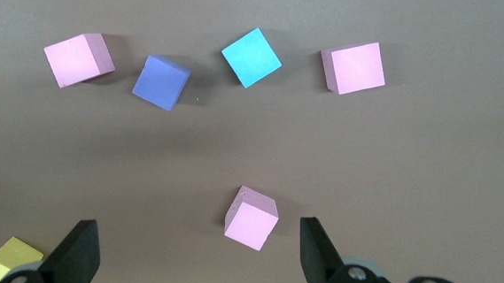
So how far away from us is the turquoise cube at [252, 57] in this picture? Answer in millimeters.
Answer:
Looks like 459 millimeters.
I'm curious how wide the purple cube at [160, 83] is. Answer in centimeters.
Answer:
About 6.0 centimeters.
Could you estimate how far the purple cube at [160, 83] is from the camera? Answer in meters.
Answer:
I'd say 0.470 meters.
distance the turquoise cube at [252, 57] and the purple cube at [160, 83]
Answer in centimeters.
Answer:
About 12.9 centimeters apart.
